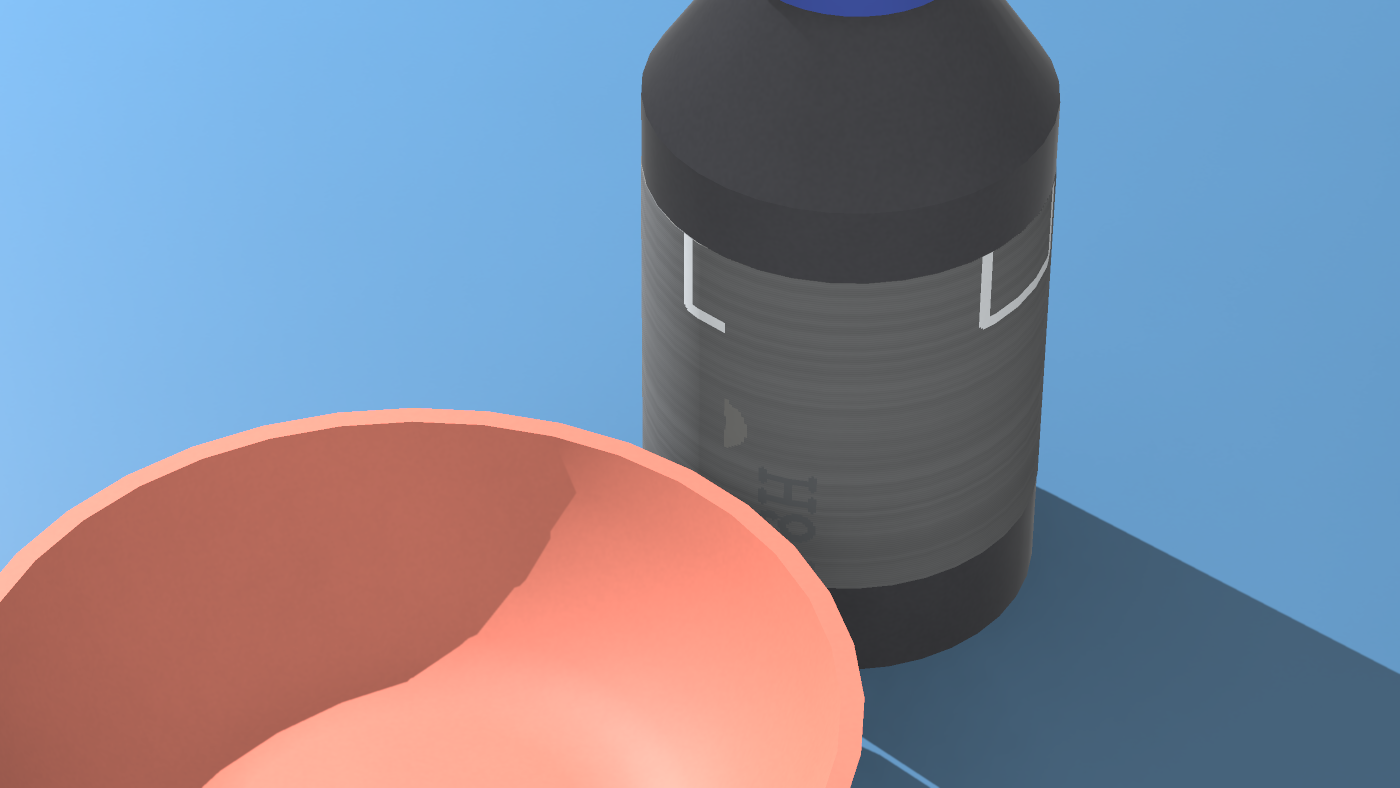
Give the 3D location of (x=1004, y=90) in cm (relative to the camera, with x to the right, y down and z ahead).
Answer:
(3.9, -3.9, 60.2)

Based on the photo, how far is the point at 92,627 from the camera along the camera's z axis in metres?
0.623

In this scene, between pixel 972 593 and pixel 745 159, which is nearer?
pixel 745 159

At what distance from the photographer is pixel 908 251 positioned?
59.9cm

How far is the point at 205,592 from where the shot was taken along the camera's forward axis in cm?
63.4

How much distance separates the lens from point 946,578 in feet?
2.095

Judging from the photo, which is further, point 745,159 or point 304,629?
point 304,629

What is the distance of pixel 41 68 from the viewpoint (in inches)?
29.73

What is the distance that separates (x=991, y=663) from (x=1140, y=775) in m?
0.029

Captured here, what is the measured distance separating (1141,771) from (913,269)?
79mm

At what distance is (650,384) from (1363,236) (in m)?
0.140

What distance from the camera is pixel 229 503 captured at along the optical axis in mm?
636

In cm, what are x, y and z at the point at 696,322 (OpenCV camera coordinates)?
(0.0, -0.9, 61.7)

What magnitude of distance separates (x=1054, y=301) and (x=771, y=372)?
0.105 metres

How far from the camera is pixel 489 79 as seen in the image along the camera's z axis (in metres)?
0.753

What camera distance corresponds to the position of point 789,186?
595mm

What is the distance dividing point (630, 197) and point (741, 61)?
0.433 ft

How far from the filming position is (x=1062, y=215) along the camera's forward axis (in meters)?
0.725

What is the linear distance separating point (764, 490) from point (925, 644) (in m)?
0.036

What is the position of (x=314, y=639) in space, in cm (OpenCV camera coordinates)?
(-5.3, 3.4, 63.7)

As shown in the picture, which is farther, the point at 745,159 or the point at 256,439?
the point at 256,439
